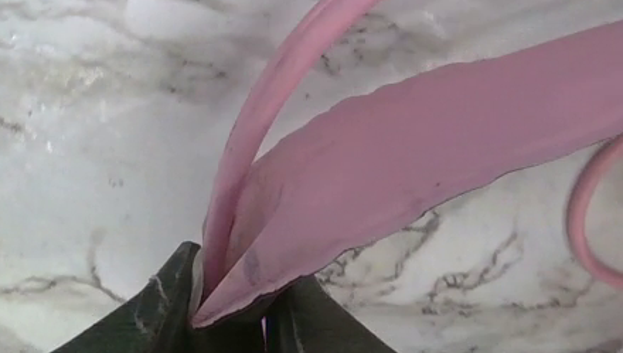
the spot at pixel 620,82 depth: 10cm
camera depth of the spot at pixel 289,257: 10cm
Euclidean distance the spot at pixel 58,301 to the spot at pixel 174,141: 6cm
further back: the spot at pixel 58,301 or the spot at pixel 533,107: the spot at pixel 58,301
